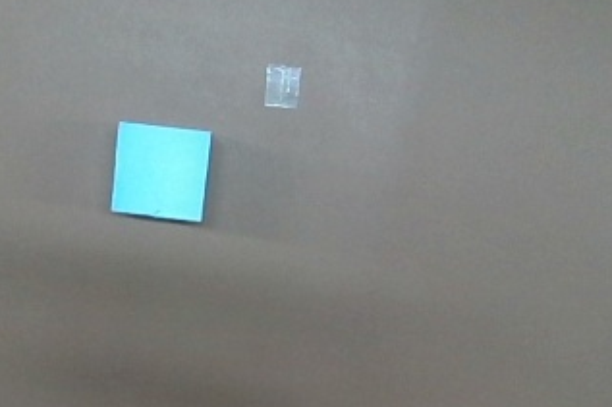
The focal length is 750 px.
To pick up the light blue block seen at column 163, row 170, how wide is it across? Around 6.6cm, I'd say.
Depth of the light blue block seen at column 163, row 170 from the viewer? It's roughly 53.5cm from the lens.
